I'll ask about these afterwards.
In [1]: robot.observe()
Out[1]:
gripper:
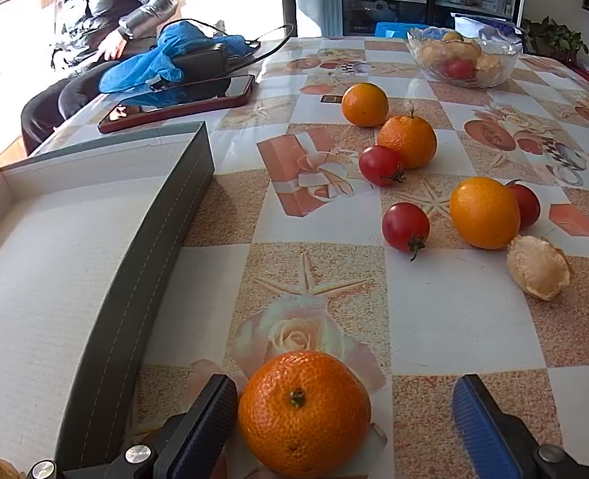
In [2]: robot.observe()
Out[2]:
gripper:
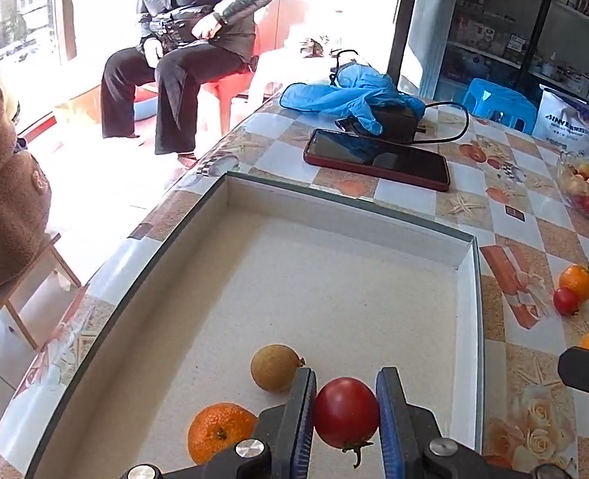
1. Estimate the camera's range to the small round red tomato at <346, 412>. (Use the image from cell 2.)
Approximately 9.3 centimetres.
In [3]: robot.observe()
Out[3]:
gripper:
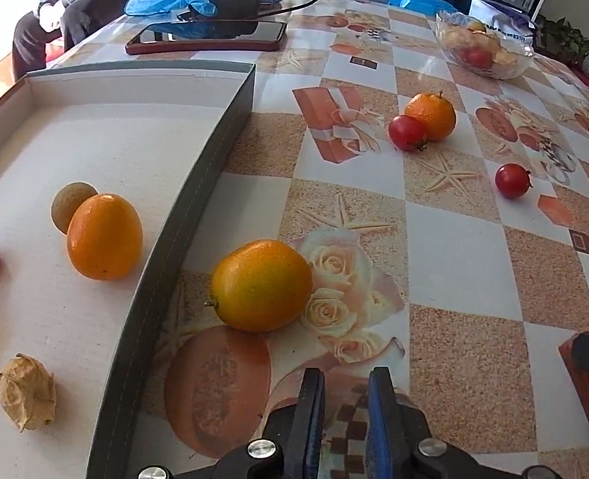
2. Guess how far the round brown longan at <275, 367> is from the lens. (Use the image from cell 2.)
Roughly 17.7 centimetres from the viewpoint.
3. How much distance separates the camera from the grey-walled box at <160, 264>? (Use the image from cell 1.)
Roughly 15.8 centimetres from the viewpoint.
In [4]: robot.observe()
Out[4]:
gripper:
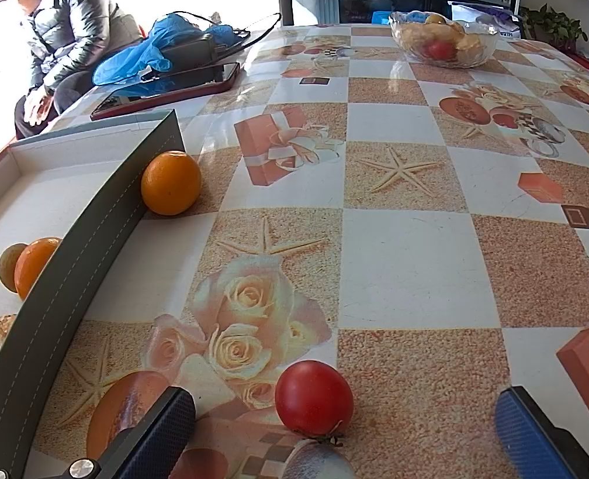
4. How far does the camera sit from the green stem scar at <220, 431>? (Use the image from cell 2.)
Roughly 14.0 centimetres.
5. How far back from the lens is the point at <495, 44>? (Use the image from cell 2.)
Looks like 145.1 centimetres.
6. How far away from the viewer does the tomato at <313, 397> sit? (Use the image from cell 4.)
9.3 centimetres.
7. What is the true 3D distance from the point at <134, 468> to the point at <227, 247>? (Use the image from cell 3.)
10.2 centimetres or so.
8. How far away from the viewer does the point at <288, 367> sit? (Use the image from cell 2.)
The depth is 17.9 centimetres.
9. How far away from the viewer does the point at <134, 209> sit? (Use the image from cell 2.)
Estimated at 124.0 centimetres.
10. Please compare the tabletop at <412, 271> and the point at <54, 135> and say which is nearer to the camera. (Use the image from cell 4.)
The tabletop at <412, 271> is closer to the camera.
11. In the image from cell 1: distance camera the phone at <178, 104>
Roughly 32.4 centimetres.
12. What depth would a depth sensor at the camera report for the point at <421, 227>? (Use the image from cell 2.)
Roughly 26.4 centimetres from the viewpoint.
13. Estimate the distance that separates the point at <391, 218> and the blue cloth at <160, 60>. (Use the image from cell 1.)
~35.6 centimetres
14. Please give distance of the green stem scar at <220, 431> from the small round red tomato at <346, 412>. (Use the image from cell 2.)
Looks like 7.5 centimetres.
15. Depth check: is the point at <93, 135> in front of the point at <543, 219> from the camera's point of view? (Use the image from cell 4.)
No.
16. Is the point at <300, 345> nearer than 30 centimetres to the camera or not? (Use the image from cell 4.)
Yes.
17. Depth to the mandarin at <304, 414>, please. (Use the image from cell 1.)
Its depth is about 8.5 centimetres.
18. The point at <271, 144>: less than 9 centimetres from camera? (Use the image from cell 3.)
No.
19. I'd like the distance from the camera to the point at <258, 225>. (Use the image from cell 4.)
Maybe 17.1 centimetres.
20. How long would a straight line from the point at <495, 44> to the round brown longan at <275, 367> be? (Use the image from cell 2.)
Straight line: 196.3 centimetres.
